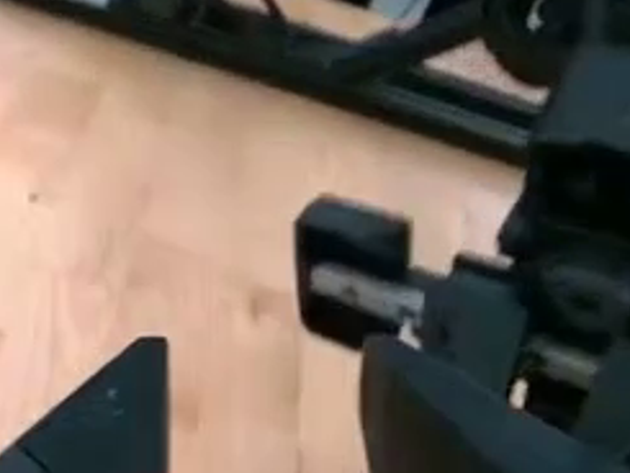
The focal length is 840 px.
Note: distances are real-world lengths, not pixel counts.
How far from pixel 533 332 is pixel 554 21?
0.399ft

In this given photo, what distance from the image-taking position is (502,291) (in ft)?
0.82

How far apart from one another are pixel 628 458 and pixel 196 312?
0.24 metres

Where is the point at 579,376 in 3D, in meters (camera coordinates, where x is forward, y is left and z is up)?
(0.244, -0.072, -0.039)

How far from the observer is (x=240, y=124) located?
1.818 ft

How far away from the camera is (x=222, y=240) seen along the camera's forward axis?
46.1cm

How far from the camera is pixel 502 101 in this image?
0.68 metres

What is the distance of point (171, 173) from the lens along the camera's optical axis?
48.7 cm

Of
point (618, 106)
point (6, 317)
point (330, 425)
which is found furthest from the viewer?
point (330, 425)

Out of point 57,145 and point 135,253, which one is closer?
point 135,253

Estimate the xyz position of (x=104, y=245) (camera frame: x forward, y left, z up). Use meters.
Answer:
(0.423, 0.110, -0.005)

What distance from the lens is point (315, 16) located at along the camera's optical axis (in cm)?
69.8

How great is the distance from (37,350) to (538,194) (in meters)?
0.23

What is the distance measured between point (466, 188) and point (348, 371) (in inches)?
8.58

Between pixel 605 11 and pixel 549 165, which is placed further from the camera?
pixel 605 11

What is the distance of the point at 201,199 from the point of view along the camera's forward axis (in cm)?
48.1

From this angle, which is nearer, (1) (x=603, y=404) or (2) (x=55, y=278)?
(1) (x=603, y=404)

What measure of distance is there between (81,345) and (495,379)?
0.670ft

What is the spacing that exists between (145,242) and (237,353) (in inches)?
3.20

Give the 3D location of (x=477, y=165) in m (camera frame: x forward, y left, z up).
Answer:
(0.629, -0.114, 0.051)

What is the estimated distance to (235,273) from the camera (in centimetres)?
44.6

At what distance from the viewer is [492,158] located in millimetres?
641

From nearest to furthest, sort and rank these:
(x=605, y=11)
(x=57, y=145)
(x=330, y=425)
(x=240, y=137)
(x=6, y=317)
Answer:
(x=605, y=11), (x=6, y=317), (x=330, y=425), (x=57, y=145), (x=240, y=137)
